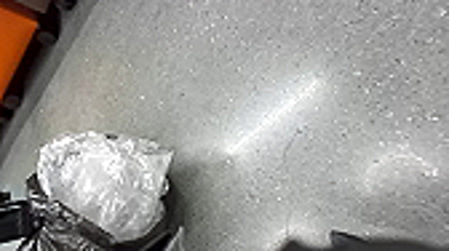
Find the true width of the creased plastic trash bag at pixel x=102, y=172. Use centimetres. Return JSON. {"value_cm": 11}
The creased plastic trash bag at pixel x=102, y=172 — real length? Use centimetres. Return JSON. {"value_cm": 16}
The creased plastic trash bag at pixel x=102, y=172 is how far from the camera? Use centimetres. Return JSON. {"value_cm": 32}
